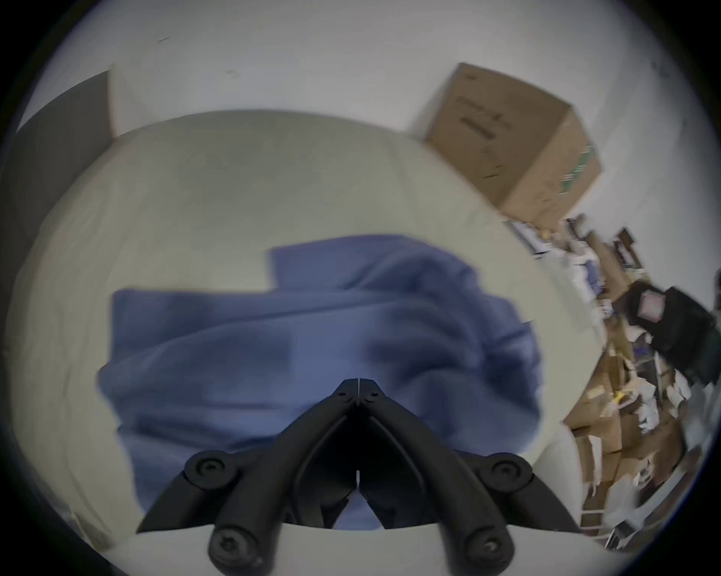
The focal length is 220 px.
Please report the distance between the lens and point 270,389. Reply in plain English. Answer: 16.3 cm from the camera.
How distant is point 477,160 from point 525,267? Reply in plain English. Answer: Around 47.4 cm.
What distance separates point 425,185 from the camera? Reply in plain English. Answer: That's 51.5 cm.
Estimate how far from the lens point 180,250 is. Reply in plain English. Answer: Somewhere near 21.2 cm.
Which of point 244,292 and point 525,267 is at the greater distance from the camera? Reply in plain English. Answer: Point 525,267, by depth.
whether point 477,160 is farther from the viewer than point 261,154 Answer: yes
